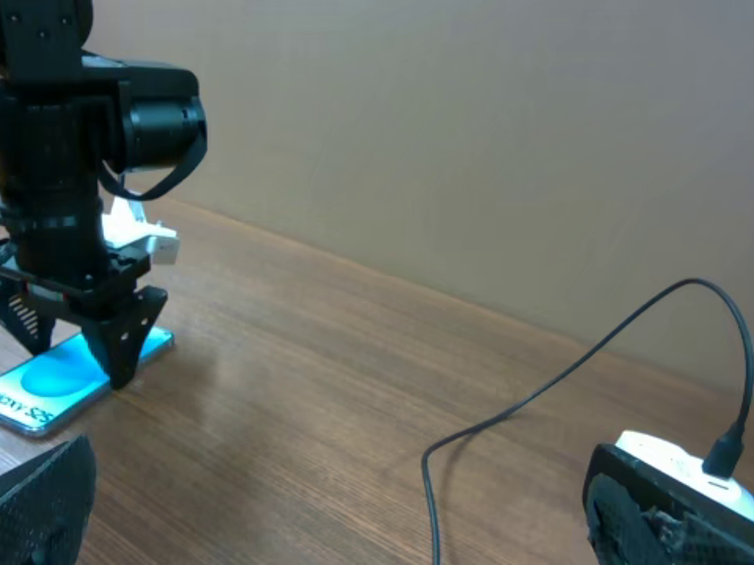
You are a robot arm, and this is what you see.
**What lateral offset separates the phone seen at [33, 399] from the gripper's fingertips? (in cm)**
Left: 21 centimetres

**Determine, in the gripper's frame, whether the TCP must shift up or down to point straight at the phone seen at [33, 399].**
Down

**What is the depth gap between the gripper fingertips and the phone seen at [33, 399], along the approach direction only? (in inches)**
8 inches

